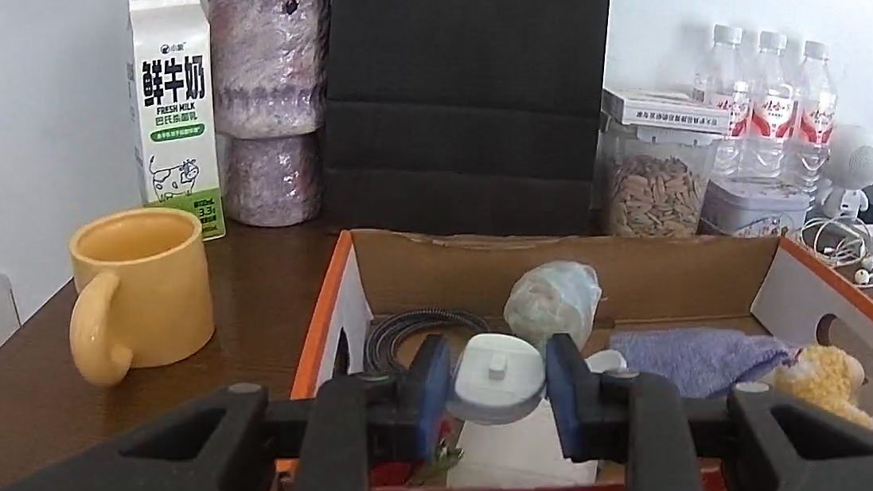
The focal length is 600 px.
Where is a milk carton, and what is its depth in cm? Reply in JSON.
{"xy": [169, 72], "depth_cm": 44.2}
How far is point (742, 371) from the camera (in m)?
0.257
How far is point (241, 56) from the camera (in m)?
0.484
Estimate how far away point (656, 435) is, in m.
0.080
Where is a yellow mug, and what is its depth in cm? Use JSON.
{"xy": [142, 312], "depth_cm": 30.6}
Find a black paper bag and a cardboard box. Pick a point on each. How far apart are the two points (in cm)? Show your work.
Black paper bag: at (469, 7), depth ~ 50.7 cm
Cardboard box: at (660, 283), depth ~ 41.7 cm
Gap in the image plane ~ 27.2 cm
Depth gap = 50.7 - 41.7 = 9.0 cm
Distance = sqrt(gap in the image plane**2 + depth gap**2) = sqrt(27.2**2 + 9.0**2) = 28.7 cm
